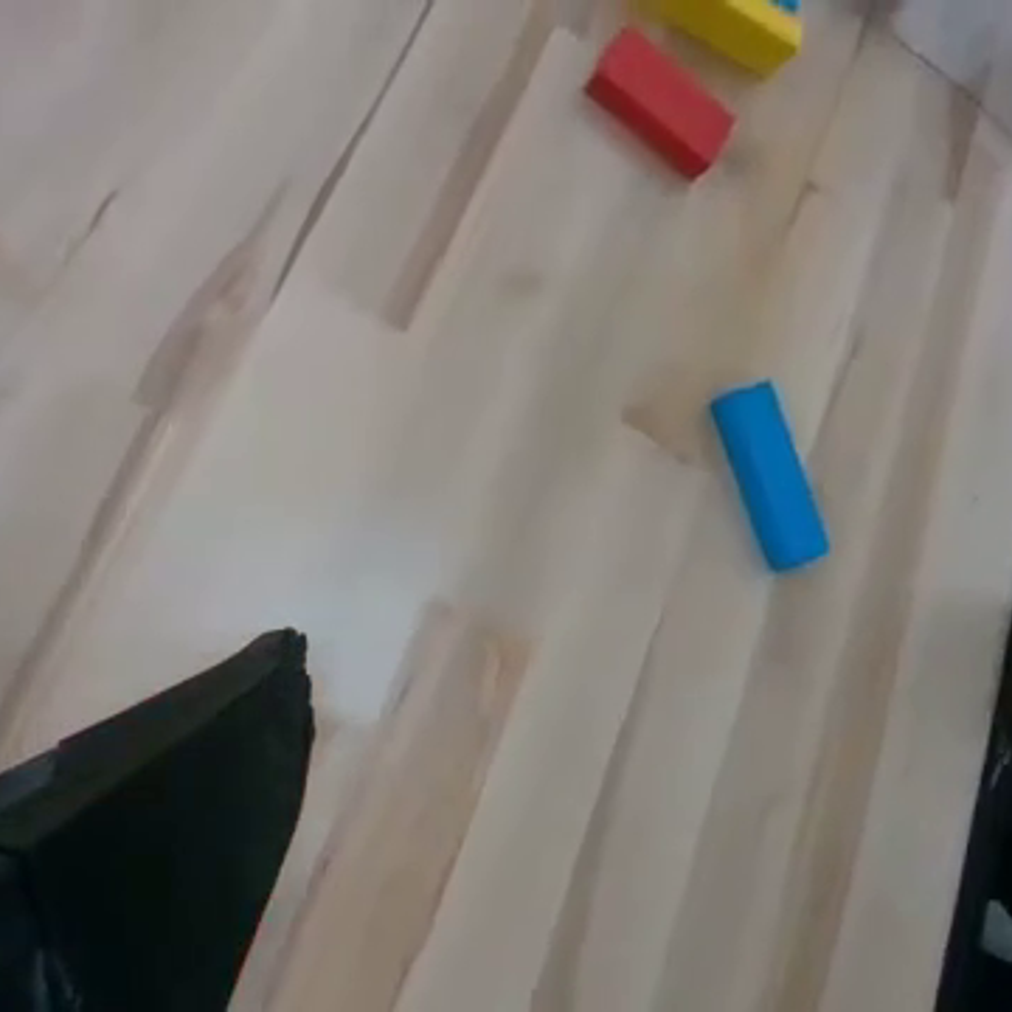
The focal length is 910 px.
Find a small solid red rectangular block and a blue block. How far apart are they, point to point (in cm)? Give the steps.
Small solid red rectangular block: at (642, 85), depth ~ 36.8 cm
Blue block: at (749, 409), depth ~ 36.9 cm
Gap in the image plane ~ 13.8 cm
Depth gap = 36.9 - 36.8 = 0.1 cm
Total distance = sqrt(gap in the image plane**2 + depth gap**2) = sqrt(13.8**2 + 0.1**2) = 13.8 cm
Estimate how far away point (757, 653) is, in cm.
37.1
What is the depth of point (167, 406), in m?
0.281
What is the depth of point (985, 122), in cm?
48.8
